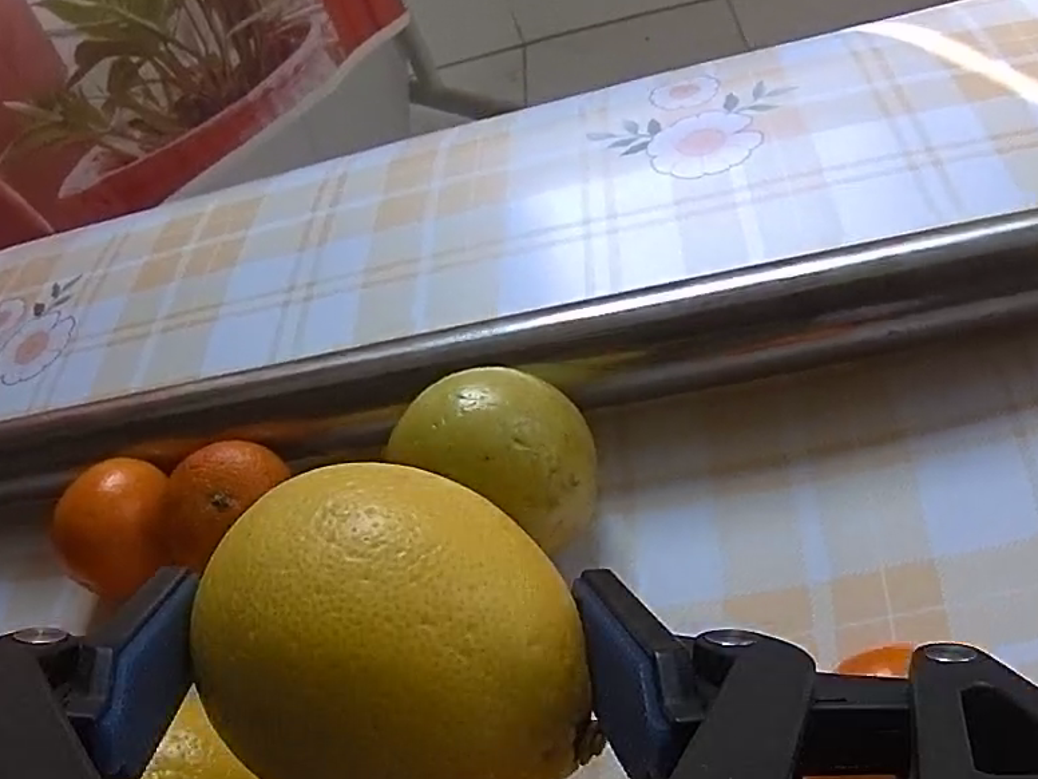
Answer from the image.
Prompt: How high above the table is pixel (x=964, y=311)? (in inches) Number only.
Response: 0.6

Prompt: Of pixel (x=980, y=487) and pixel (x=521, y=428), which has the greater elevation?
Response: pixel (x=521, y=428)

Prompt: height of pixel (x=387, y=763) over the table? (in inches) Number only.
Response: 3.6

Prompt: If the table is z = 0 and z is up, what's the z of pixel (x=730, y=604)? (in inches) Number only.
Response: 0.0

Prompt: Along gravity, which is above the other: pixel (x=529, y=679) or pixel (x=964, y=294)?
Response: pixel (x=529, y=679)

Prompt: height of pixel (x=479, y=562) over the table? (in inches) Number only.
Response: 4.0

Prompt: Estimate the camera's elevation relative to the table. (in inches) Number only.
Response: 7.7

